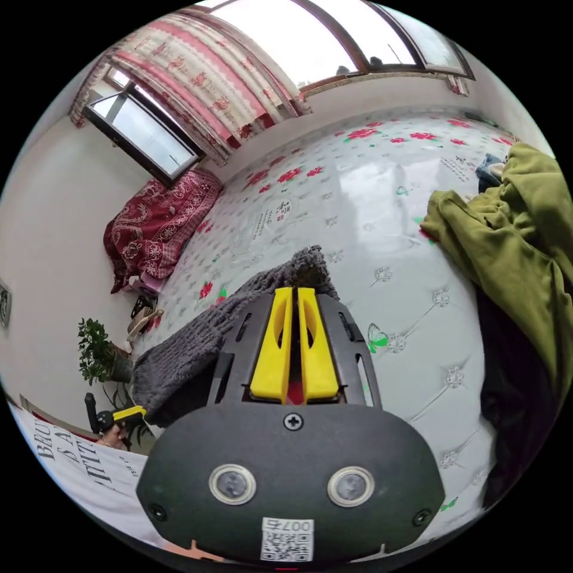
Of the point at 380,192 and the point at 399,292, the one nearer the lens is the point at 399,292.
The straight-line distance between the point at 399,292 and the point at 380,192 is 36 centimeters.
Of the two, the point at 356,162 and the point at 355,283, the farther is the point at 356,162.
The camera is separated from the point at 145,327 by 97 centimeters.
